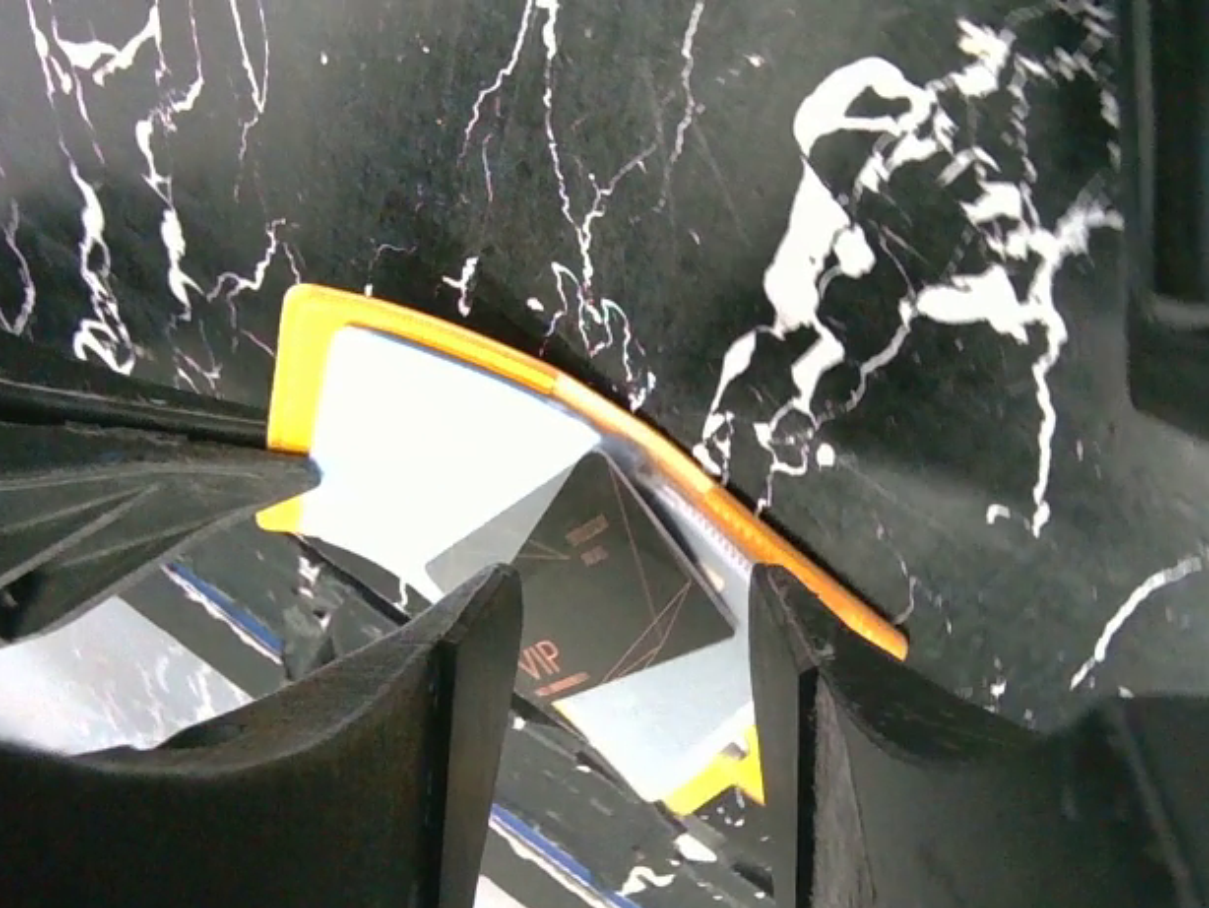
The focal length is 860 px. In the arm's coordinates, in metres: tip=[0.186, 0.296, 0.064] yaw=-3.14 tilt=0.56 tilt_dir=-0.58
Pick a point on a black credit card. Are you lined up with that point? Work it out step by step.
Black credit card: pixel (619, 605)
Where the gripper would land: (742, 452)
Gap right in the image ≈ -0.026 m
Gap up in the image ≈ -0.046 m
Image right, in the arm's axes = (cos(yaw), sin(yaw)) = (cos(-3.14), sin(-3.14)) = (-1.000, -0.002)
Image up, in the arm's axes = (-sin(yaw), cos(yaw)) = (0.002, -1.000)
Move = gap right × image right + gap up × image up = -0.026 × (-1.000, -0.002) + (-0.046) × (0.002, -1.000) = (0.026, 0.046) m
New position = tip + move = (0.186, 0.296) + (0.026, 0.046) = (0.212, 0.342) m
Length of the move = √(0.026² + 0.046²) = 0.053 m
Lined up (within 0.02 m)? 0.053 ≥ 0.02, so no
